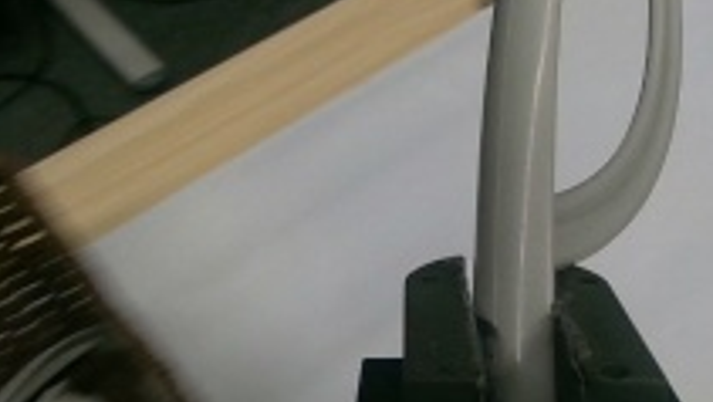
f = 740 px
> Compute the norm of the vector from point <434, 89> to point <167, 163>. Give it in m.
0.177 m.
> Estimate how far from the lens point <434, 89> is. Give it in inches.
18.7 in.
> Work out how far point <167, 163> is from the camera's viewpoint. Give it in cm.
48.7 cm.
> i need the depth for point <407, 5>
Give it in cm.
56.5 cm.
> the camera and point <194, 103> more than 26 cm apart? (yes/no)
Yes.
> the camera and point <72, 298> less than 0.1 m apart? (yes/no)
No.
